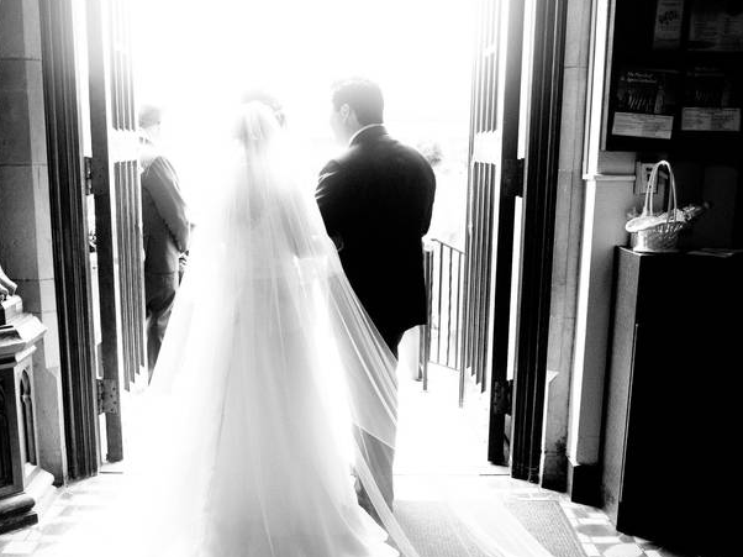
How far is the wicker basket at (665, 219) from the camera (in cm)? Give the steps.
Endpoints: (670, 163), (632, 248)
Physical size ≈ 34.7 cm
Size in the image = √((670 - 632)² + (248 - 163)²) = 93 px
Focal length ≈ 910 px
Distance from the camera = focal length · physical size / size in the image = 910 · 34.7 / 93 = 339.5 cm
